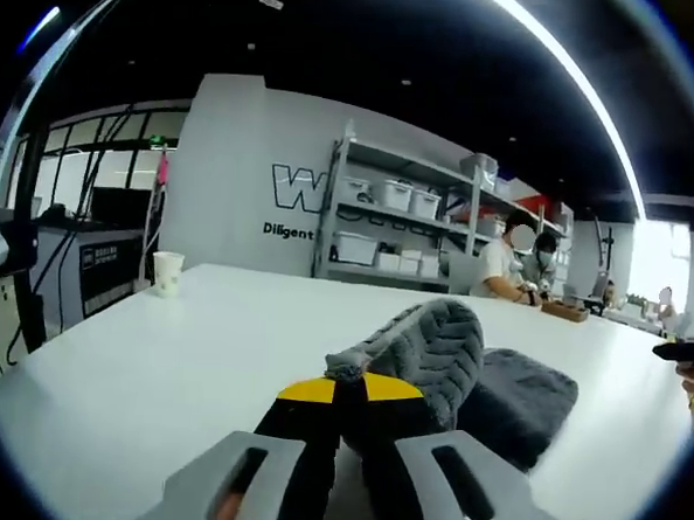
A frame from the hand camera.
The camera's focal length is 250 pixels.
- Along the viewing direction, how far away is the spot at pixel [167, 203] (feet)?
- 6.4 ft, roughly.
- Along the viewing direction, how far away is the spot at pixel [173, 167] (feet)?
- 6.3 ft, roughly.
- Along the viewing direction, how far away is the spot at pixel [220, 368] (feet)?
- 0.8 ft, roughly.
- Along the viewing direction, how far away is the spot at pixel [342, 243] (feet)?
- 7.5 ft, roughly.
- Along the viewing direction, how far away is the spot at pixel [210, 390] (feet)?
- 0.6 ft, roughly.
- Along the viewing direction, how far away is the spot at pixel [293, 248] (feet)?
- 8.4 ft, roughly.
- Depth estimate for the spot at pixel [300, 217], please. Give it in feet.
- It's roughly 8.4 ft from the lens.
